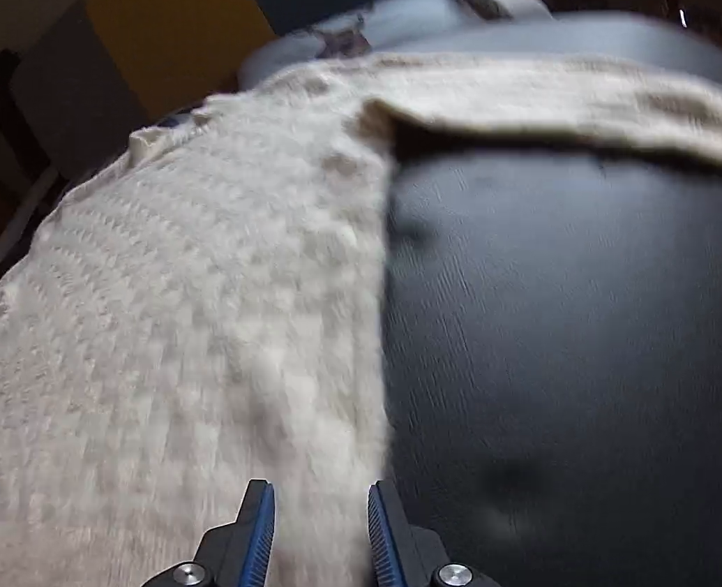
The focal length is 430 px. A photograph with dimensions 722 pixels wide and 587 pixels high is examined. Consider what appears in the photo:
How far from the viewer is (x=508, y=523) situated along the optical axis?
0.371 ft

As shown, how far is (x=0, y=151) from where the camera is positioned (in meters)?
1.150

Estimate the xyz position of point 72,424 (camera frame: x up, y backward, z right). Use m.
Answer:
(-0.069, -0.197, -0.166)

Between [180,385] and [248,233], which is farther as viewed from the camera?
[248,233]

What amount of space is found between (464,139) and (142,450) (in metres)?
0.242

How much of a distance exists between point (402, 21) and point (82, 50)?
31.09 inches

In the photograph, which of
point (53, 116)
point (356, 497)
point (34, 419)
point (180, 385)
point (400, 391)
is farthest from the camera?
point (53, 116)

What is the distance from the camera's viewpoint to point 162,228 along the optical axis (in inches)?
11.44

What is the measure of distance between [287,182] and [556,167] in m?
0.161

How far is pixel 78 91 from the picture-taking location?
0.870 m

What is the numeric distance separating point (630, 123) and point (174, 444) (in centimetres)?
30.1

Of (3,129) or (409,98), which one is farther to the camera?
(3,129)

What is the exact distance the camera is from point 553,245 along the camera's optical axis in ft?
0.568

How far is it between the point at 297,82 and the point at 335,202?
0.234m

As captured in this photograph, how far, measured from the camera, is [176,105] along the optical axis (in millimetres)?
935

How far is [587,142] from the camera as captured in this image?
0.681 ft

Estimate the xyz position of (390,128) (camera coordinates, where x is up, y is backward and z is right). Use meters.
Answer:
(0.108, -0.266, 0.021)

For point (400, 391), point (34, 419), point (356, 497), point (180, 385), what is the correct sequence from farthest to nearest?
1. point (34, 419)
2. point (180, 385)
3. point (400, 391)
4. point (356, 497)

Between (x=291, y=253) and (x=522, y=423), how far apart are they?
0.453 feet

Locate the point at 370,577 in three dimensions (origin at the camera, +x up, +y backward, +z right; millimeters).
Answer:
(-86, -110, 5)

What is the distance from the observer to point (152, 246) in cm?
28.0

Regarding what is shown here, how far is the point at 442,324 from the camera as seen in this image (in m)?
0.167

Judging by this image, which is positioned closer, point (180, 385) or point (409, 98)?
point (180, 385)
